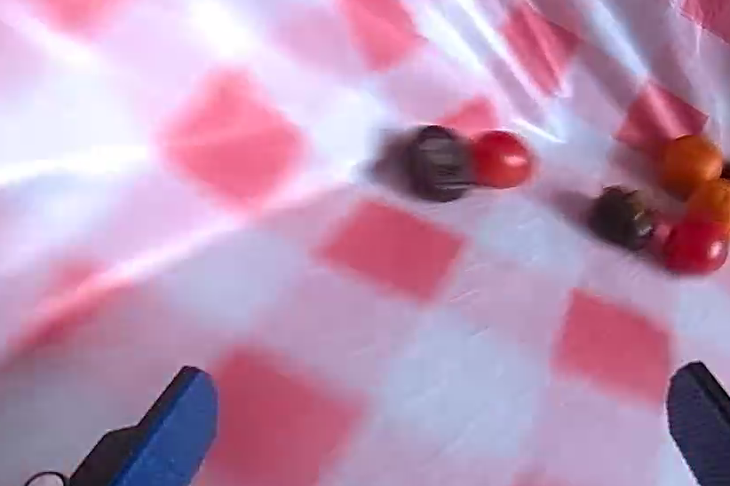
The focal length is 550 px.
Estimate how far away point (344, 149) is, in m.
0.285
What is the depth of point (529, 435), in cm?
19.3
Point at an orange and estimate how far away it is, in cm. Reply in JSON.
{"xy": [691, 160], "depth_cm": 35.2}
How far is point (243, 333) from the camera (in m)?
0.196
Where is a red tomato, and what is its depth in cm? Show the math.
Position in the image: (503, 160)
Endpoints: (473, 159), (533, 159)
Apparent size = 533 − 473 = 60 px
Actual size ≈ 3.6 cm
Depth = focal length × actual size ÷ apparent size = 550 × 3.6 ÷ 60 = 33.0 cm
